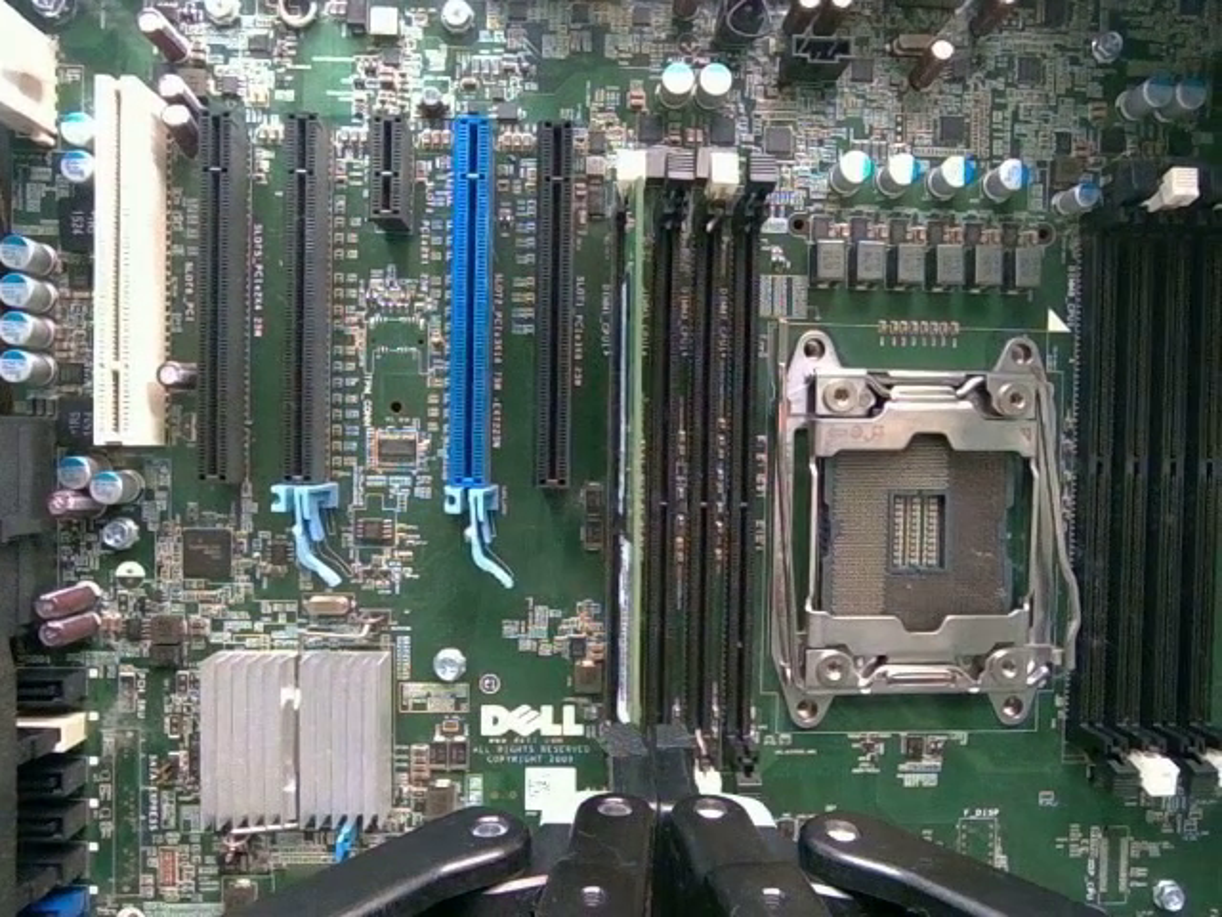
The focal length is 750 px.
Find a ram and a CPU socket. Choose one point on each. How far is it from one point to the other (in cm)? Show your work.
Ram: at (627, 442), depth: about 17.7 cm
CPU socket: at (928, 514), depth: about 19.7 cm
Difference in the image plane: about 8.2 cm
Depth difference = 19.7 - 17.7 = 2.0 cm
Total distance = sqrt(difference in the image plane^2 + depth difference^2) = sqrt(8.2^2 + 2.0^2) = 8.4 cm
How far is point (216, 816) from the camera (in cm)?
18.2
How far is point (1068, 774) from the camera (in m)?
0.203
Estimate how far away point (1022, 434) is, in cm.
19.3
